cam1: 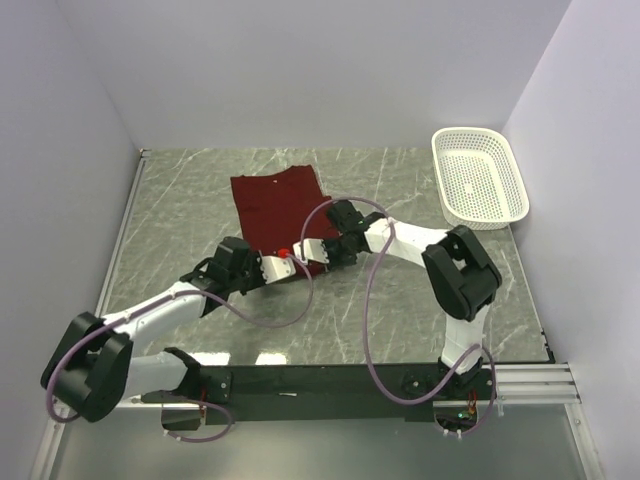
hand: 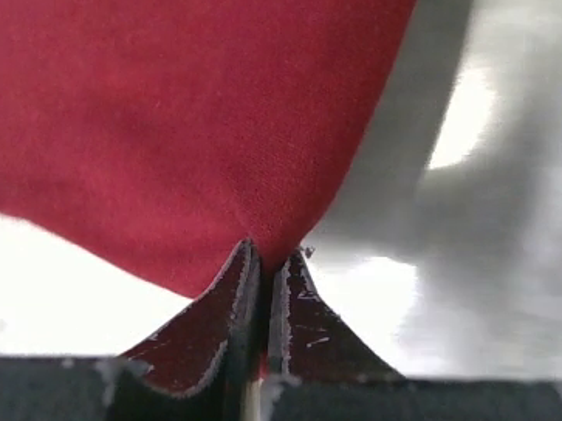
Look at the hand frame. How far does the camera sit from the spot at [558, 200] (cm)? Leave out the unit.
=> 15.9
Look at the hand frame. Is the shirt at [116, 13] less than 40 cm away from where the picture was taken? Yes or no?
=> yes
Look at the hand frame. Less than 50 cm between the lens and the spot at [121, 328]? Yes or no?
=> yes
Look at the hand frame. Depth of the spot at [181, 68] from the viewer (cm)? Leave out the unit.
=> 19.7
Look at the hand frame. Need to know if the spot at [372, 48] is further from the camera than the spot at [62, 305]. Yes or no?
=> no
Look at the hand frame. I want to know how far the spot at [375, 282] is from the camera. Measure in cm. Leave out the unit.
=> 18.8
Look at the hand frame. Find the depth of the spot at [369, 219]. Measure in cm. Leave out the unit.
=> 18.5
